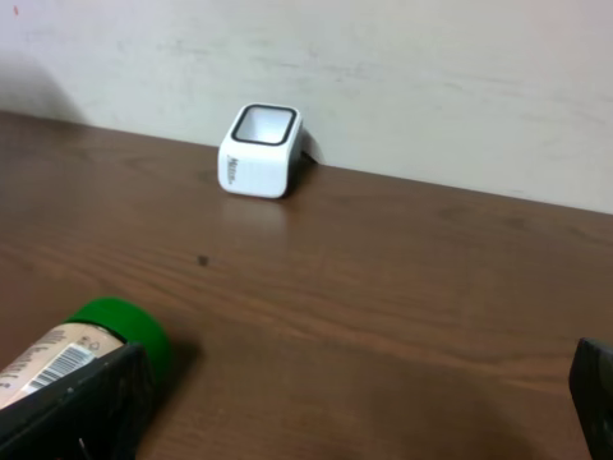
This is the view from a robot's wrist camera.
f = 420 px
Prompt: Should the end effector go left or right so it's aligned with the barcode at (74, 357)?
Response: left

Prompt: How far does the TCP still need to travel forward to reach the level of the barcode at (74, 357), in mm? A rough figure will do.
Response: 95 millimetres

